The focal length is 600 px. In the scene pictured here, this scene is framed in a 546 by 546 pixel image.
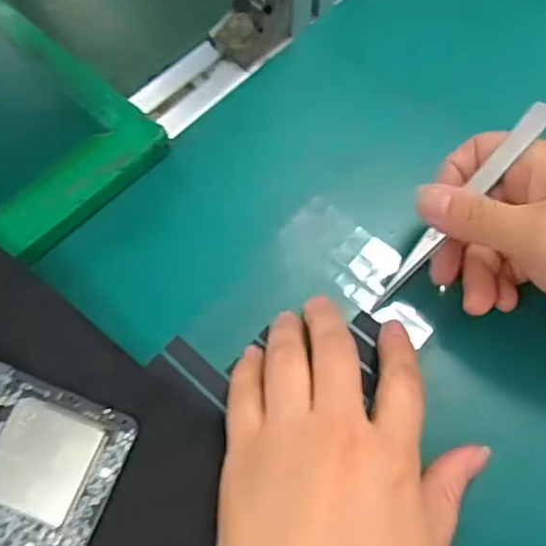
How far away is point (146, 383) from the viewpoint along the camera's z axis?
0.910 feet

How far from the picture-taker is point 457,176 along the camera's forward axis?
28.4 centimetres

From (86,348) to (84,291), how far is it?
0.104 feet

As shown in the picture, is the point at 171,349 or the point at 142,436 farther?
the point at 171,349

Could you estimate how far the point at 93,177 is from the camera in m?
0.32

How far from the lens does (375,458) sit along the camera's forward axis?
228 mm

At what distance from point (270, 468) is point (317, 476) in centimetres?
1.9

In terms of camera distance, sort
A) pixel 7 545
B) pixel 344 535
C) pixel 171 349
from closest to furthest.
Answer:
1. pixel 344 535
2. pixel 7 545
3. pixel 171 349

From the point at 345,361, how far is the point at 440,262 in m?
0.07

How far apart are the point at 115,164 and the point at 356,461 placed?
20.0cm

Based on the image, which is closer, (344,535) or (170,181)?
(344,535)

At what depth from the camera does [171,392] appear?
277mm

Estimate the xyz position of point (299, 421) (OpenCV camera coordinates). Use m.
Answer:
(0.010, 0.058, 0.237)

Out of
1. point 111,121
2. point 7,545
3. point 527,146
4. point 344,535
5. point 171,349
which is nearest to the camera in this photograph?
point 344,535

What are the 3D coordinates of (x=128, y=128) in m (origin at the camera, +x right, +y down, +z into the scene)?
(-0.080, -0.080, 0.327)

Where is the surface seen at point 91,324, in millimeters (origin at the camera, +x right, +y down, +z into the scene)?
(-89, 25, 291)

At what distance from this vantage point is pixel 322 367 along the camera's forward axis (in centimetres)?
25.5

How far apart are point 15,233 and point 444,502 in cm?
23.7

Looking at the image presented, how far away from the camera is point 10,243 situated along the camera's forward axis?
0.30 m

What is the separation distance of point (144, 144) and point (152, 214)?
3.9 cm

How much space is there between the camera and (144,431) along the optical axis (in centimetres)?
26.7

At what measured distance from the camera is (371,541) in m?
0.21
